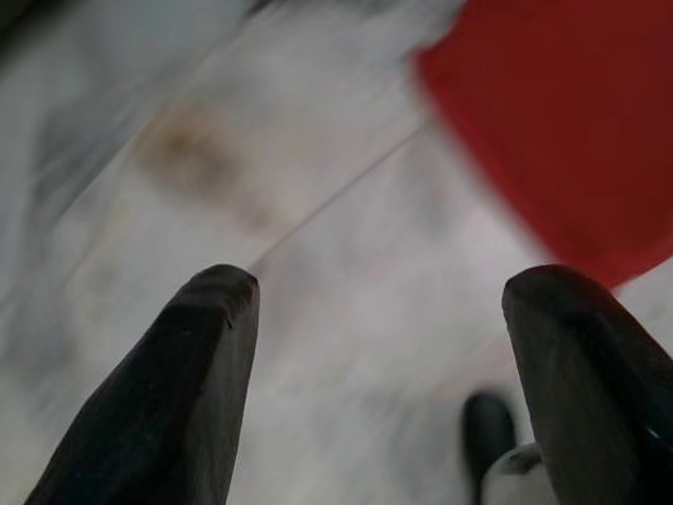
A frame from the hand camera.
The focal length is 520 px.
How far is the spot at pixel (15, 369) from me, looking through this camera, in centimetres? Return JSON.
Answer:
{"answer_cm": 80.6}
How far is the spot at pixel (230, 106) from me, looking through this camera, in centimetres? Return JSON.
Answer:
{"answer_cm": 76.2}
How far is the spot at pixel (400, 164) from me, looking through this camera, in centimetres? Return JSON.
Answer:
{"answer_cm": 65.8}
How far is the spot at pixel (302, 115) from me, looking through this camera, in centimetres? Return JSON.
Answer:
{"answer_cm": 71.5}
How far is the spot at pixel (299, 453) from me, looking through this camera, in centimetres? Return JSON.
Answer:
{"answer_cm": 65.7}
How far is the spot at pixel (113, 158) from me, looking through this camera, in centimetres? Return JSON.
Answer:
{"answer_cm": 80.1}
